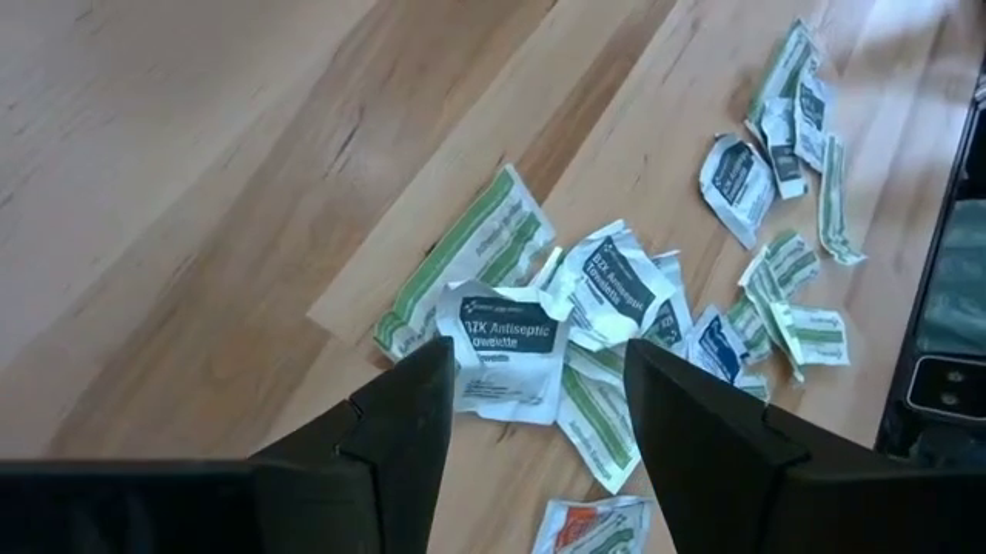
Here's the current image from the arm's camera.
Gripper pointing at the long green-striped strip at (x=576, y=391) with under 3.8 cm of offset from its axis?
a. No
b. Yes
a
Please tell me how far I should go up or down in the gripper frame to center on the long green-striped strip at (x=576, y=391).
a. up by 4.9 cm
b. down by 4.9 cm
b
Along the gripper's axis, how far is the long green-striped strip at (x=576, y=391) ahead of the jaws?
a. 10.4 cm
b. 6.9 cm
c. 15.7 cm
b
